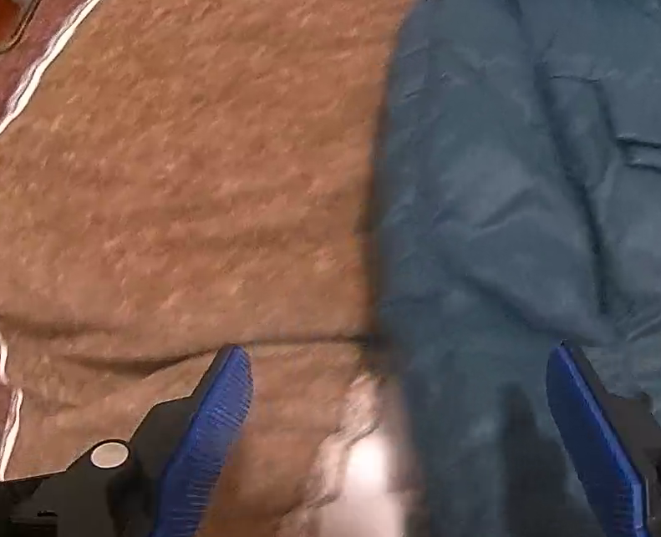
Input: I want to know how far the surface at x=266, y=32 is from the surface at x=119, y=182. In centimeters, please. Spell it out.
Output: twelve centimetres
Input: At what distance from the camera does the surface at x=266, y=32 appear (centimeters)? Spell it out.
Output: twenty-nine centimetres
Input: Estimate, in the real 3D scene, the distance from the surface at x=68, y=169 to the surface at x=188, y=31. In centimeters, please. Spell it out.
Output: twelve centimetres
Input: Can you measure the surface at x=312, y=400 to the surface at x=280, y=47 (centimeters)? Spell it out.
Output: twenty centimetres
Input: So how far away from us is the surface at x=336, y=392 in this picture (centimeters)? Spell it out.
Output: twenty centimetres
